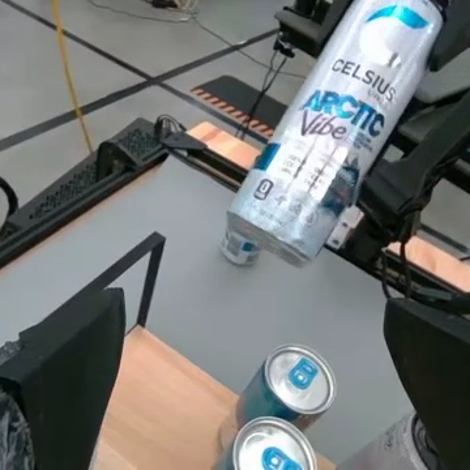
does the tool need to go right to center on the silver-grey can at (290,391) -> Yep
Self-check: in my camera frame, up or down to aim at the silver-grey can at (290,391)? -> Down
How deep is the silver-grey can at (290,391) relative to the fingertips, in the gripper's pointing direction? -> 137 mm
